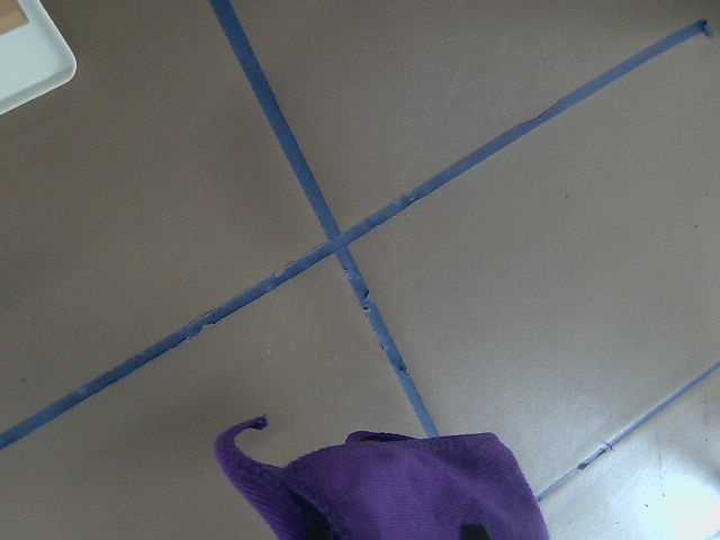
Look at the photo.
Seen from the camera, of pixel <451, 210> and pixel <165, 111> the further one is pixel <451, 210>.
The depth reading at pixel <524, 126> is 38.5 centimetres.
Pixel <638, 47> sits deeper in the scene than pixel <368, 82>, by 7.5 centimetres.
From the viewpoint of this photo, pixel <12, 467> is 32.3 centimetres away.
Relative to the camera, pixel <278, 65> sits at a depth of 30.1 centimetres.
